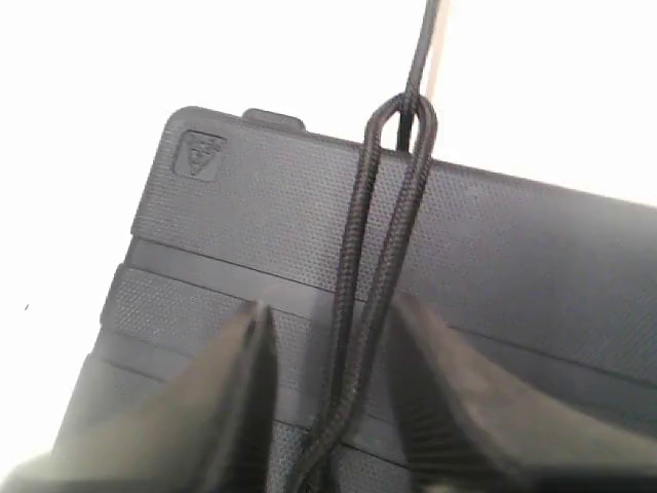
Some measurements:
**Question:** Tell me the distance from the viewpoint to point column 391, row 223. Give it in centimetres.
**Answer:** 19.8 centimetres from the camera.

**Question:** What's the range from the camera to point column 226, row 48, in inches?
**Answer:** 11.6 inches or so.

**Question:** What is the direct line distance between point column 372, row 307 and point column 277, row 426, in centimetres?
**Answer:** Estimated: 5.7 centimetres.

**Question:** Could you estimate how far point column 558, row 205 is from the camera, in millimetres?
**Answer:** Its depth is about 189 millimetres.

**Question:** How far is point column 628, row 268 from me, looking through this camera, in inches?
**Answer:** I'd estimate 7.1 inches.

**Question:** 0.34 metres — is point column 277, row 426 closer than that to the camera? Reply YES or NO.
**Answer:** YES.

